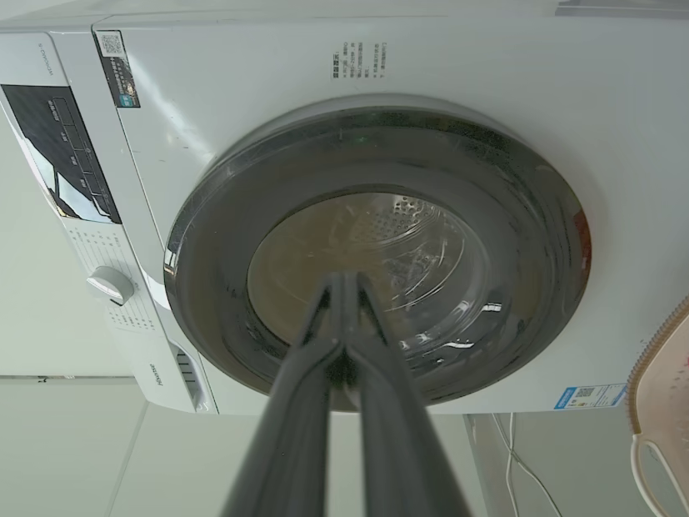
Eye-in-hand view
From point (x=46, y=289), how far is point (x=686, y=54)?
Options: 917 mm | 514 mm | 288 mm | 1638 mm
1638 mm
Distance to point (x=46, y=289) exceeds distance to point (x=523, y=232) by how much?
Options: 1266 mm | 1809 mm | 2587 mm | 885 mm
885 mm
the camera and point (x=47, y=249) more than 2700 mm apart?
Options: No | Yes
No
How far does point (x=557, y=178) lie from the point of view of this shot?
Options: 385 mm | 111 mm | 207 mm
385 mm
